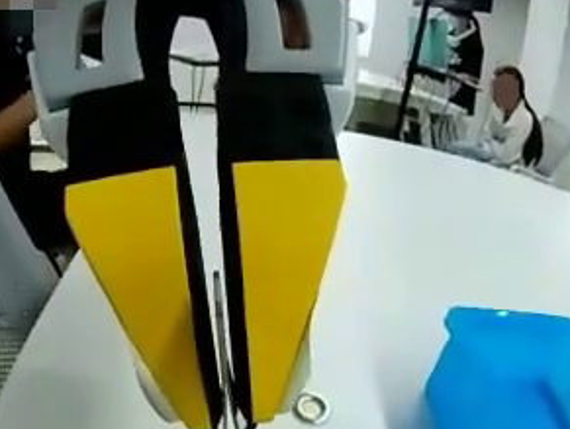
Query: Which one is closer up, the point at x=453, y=145 or the point at x=380, y=290?
Result: the point at x=380, y=290
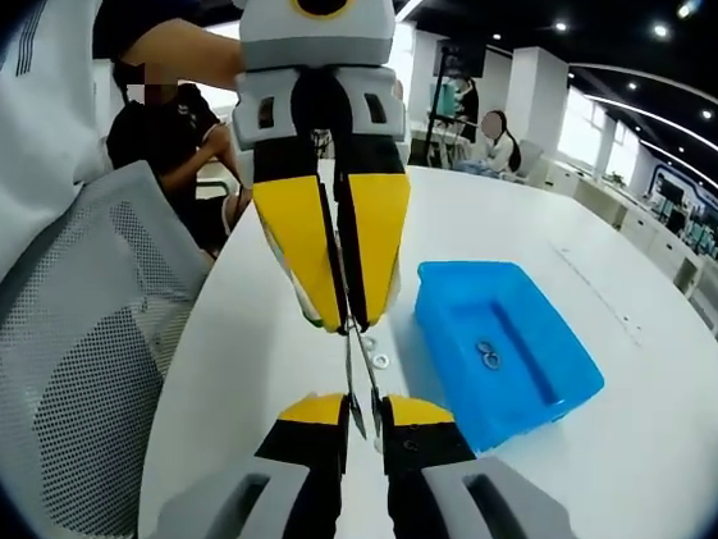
Query: Which one is closer up, the point at x=534, y=478 or the point at x=292, y=332?
Result: the point at x=534, y=478
